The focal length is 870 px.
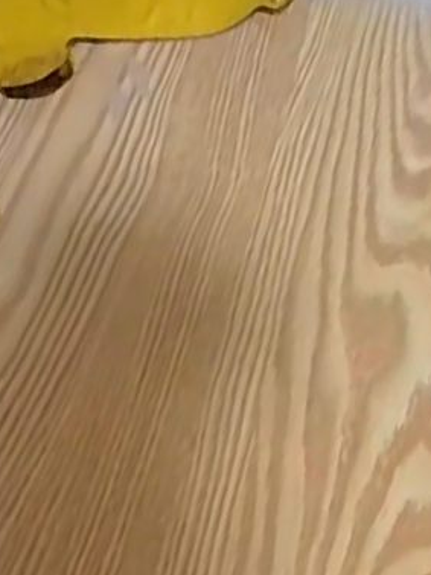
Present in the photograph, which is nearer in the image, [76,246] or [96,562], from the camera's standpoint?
[96,562]

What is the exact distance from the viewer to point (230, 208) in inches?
15.90

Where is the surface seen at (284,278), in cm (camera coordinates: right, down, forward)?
(3.0, -0.4, 38.5)

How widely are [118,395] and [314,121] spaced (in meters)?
0.17

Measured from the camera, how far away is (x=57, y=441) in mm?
348

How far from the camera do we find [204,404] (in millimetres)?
356

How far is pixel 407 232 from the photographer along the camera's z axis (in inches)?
15.62

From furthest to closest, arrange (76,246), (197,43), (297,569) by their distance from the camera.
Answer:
1. (197,43)
2. (76,246)
3. (297,569)

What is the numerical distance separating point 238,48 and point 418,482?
0.784 feet

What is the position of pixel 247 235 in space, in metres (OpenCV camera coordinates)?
(0.014, -0.024, 0.397)

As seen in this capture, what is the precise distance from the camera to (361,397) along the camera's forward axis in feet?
1.17

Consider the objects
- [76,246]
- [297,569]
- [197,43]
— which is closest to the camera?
[297,569]

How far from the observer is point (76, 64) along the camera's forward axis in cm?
44.6

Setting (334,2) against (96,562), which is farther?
(334,2)

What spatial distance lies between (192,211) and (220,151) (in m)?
0.04

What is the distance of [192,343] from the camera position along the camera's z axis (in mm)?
369

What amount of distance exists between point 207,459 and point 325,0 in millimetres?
264

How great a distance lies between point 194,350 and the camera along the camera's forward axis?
0.37 metres

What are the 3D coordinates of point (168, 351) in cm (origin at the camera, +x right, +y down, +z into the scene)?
(-2.0, 2.7, 36.7)

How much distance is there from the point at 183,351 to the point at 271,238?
0.07 metres

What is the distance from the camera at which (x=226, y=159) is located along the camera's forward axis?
41.7 centimetres

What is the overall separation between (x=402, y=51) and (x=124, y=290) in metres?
0.20

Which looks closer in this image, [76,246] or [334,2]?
[76,246]
